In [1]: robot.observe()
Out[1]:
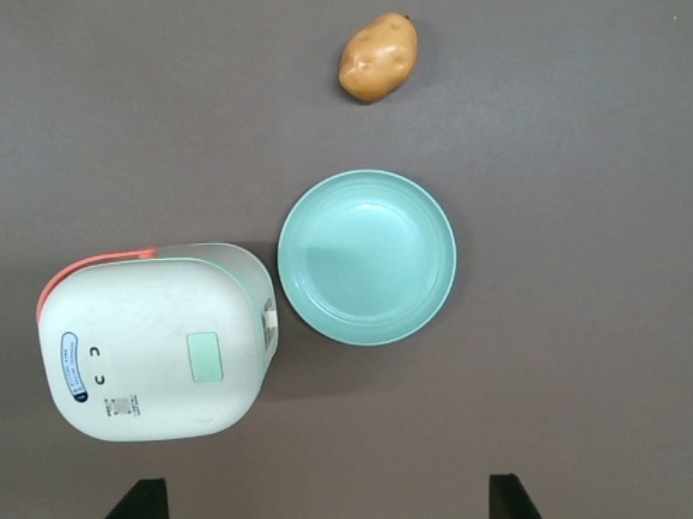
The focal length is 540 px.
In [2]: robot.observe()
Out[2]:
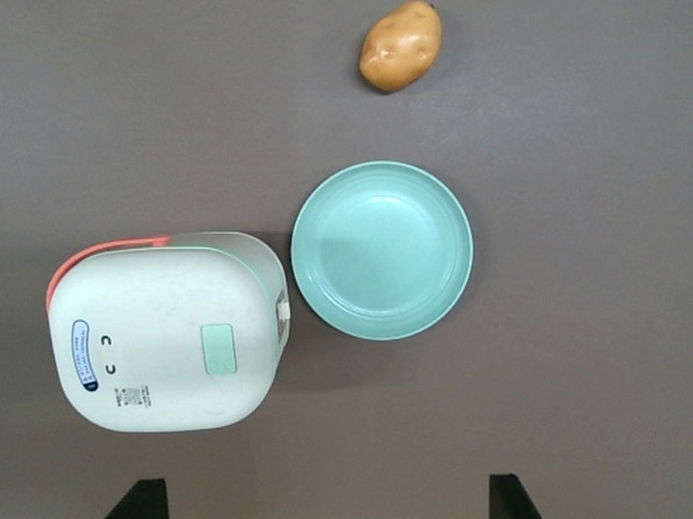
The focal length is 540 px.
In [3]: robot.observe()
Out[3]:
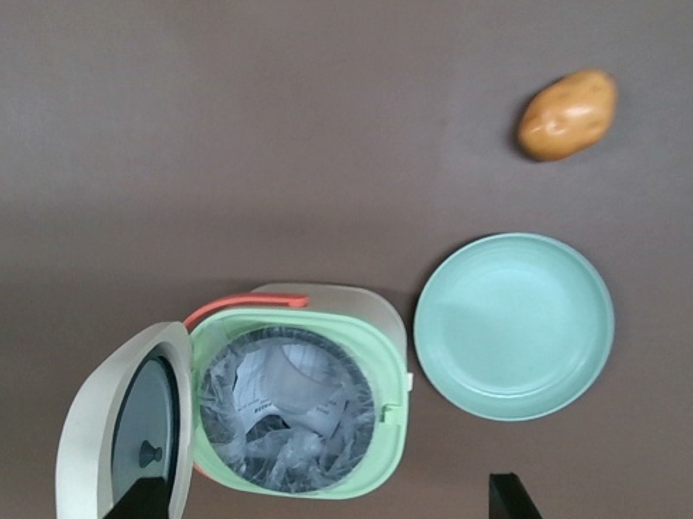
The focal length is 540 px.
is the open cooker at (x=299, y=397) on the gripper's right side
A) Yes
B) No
B
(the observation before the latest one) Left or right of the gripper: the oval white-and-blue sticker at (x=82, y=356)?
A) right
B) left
B
